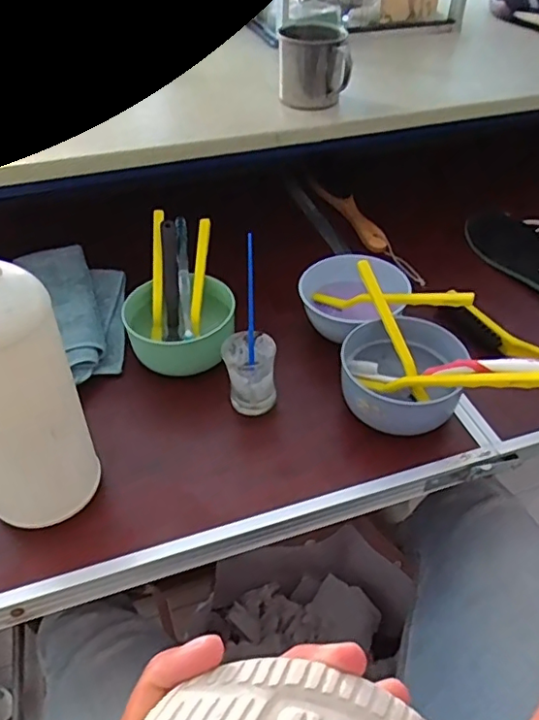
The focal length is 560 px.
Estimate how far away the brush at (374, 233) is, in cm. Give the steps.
Opposite edges: (309, 179), (425, 285)
Real size across the line of sight ≈ 21.1 cm
Apparent size = sqrt((425 - 309)^2 + (285 - 179)^2) = 157 px
Distance = focal length * real size / apparent size = 560 * 21.1 / 157 = 75.3 cm
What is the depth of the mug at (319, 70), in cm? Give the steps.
Opposite edges: (315, 21), (315, 110)
Real size across the line of sight ≈ 10.1 cm
Apparent size = 110 - 21 = 89 px
Distance = focal length * real size / apparent size = 560 * 10.1 / 89 = 63.6 cm
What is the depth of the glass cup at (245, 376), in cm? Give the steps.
Opposite edges: (246, 331), (246, 416)
Real size across the line of sight ≈ 7.9 cm
Apparent size = 416 - 331 = 85 px
Distance = focal length * real size / apparent size = 560 * 7.9 / 85 = 52.0 cm
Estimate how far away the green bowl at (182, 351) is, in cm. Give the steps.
Opposite edges: (122, 322), (235, 322)
Real size across the line of sight ≈ 11.3 cm
Apparent size = 235 - 122 = 113 px
Distance = focal length * real size / apparent size = 560 * 11.3 / 113 = 56.0 cm
